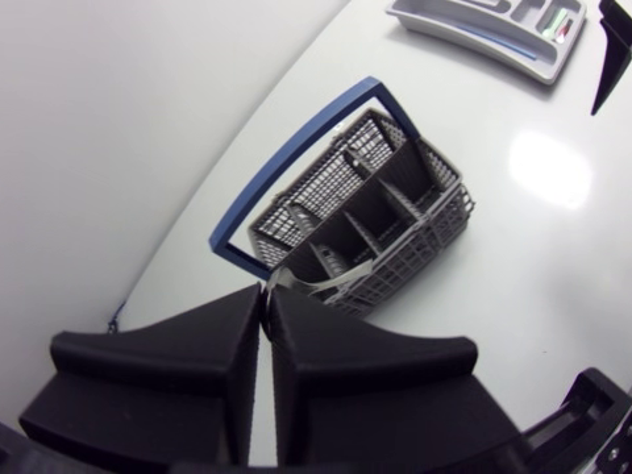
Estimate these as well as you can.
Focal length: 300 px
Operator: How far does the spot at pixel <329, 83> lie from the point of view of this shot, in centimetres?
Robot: 55.6 cm
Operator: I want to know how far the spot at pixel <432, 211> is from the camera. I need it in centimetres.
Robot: 25.3 cm
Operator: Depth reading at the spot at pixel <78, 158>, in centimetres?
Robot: 46.8 cm
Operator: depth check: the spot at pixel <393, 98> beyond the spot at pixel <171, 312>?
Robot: No
